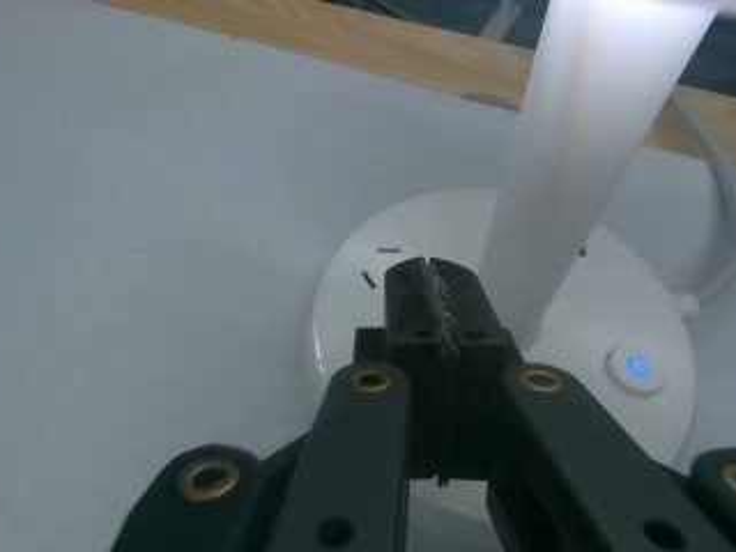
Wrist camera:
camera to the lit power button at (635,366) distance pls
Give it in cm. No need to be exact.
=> The lit power button at (635,366) has a depth from the camera of 14 cm.
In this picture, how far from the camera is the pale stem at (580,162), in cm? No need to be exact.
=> From where the picture was taken, the pale stem at (580,162) is about 9 cm away.
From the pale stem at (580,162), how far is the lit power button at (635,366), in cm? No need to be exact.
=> The pale stem at (580,162) and the lit power button at (635,366) sit about 8 cm from each other.
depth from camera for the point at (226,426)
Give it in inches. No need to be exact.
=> The point at (226,426) sits 6 in from the camera.
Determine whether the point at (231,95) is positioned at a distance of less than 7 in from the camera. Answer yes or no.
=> no
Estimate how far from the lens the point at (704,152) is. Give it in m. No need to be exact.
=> The point at (704,152) lies at roughly 0.25 m from the camera.
